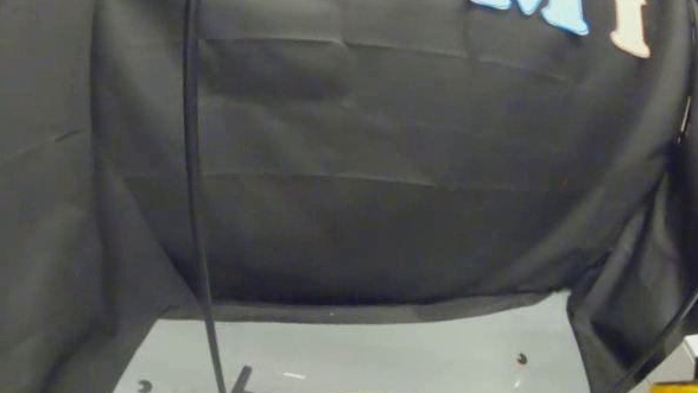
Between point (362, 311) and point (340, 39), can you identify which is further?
point (362, 311)

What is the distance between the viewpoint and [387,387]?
3.235 feet

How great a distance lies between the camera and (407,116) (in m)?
0.927

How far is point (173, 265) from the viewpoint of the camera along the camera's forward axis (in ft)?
3.748

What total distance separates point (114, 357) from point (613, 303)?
1.797 m

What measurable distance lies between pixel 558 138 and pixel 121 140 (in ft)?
3.996

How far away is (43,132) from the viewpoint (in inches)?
24.62

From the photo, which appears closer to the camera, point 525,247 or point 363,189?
point 363,189

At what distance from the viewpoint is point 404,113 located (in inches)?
36.28

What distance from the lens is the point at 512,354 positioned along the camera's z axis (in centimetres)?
113.2

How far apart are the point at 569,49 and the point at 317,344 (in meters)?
1.297

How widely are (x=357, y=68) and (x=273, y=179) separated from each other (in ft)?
1.253

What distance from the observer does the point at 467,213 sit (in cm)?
109.6

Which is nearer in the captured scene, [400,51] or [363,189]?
[400,51]

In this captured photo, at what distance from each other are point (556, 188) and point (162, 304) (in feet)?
4.637

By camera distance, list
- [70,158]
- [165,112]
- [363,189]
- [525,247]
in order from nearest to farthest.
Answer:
[70,158]
[165,112]
[363,189]
[525,247]

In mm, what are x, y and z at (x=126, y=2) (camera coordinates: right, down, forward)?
(-503, -578, 702)

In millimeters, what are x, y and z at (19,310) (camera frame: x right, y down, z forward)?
(-707, 242, 553)

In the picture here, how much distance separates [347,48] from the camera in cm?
83.5

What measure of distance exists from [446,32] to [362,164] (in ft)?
1.468

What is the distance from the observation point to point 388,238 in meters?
1.099

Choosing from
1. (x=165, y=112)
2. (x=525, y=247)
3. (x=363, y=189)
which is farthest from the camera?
(x=525, y=247)

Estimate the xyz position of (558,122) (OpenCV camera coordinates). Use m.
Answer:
(0.614, -0.271, 0.982)
